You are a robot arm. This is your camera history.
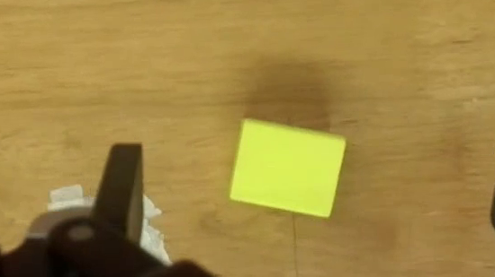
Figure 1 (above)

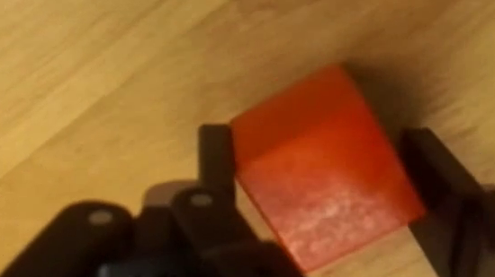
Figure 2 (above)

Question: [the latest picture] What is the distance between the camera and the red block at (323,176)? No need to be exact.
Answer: 15cm

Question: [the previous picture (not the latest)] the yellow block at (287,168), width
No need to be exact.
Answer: 3cm

